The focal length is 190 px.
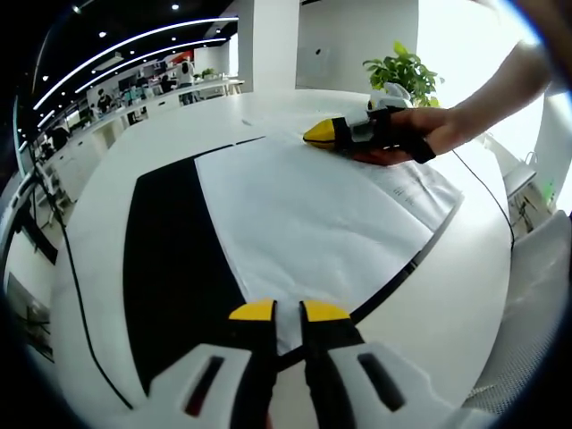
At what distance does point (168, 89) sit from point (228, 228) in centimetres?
457.3

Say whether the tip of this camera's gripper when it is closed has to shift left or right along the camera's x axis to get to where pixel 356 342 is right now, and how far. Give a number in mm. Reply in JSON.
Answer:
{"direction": "right", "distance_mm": 26}

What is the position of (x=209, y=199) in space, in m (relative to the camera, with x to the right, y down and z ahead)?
(-0.090, -0.017, 0.201)

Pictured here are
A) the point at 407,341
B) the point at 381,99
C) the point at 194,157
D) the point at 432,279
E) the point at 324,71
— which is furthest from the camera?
the point at 324,71

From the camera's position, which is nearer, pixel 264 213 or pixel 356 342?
pixel 356 342

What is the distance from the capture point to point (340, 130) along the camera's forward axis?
0.235 meters

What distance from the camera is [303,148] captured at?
281 mm

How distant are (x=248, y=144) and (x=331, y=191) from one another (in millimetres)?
178

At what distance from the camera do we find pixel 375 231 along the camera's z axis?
16.7 cm

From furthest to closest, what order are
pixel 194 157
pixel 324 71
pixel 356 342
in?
1. pixel 324 71
2. pixel 194 157
3. pixel 356 342

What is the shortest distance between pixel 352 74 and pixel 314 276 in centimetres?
310.2

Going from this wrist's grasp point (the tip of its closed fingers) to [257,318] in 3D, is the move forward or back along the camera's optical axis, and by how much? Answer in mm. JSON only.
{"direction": "back", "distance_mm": 29}

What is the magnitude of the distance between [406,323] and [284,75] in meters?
3.142

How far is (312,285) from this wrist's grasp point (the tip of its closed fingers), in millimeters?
23

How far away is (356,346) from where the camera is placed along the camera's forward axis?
59mm

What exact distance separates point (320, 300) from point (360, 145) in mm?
215

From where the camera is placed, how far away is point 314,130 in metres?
0.252

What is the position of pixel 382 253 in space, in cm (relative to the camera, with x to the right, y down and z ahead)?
(8.3, 3.4, 15.0)

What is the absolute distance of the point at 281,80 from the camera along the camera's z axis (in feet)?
7.780

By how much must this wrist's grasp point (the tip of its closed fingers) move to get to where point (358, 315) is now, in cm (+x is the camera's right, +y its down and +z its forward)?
(4.8, 1.6, 0.1)

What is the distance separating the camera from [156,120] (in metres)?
0.562

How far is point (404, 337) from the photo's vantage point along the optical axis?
100mm

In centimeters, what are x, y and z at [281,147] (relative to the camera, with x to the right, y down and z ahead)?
(-1.1, -10.8, 28.8)

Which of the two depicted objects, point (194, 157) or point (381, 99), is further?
point (194, 157)

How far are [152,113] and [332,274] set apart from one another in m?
2.366

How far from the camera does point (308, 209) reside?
7.42 inches

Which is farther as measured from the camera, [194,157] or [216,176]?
[194,157]
